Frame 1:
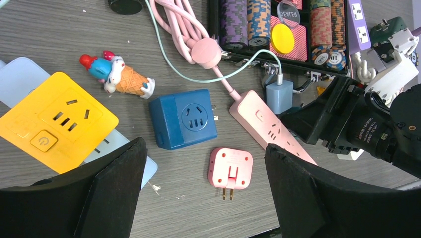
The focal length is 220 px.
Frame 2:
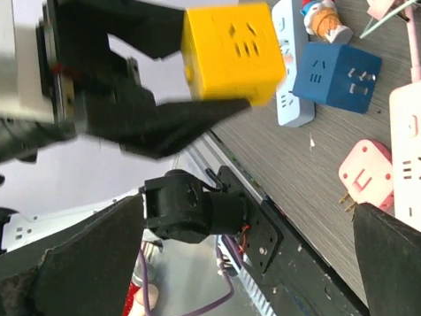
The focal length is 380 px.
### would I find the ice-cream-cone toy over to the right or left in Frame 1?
Left.

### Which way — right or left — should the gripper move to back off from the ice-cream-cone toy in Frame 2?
Left.

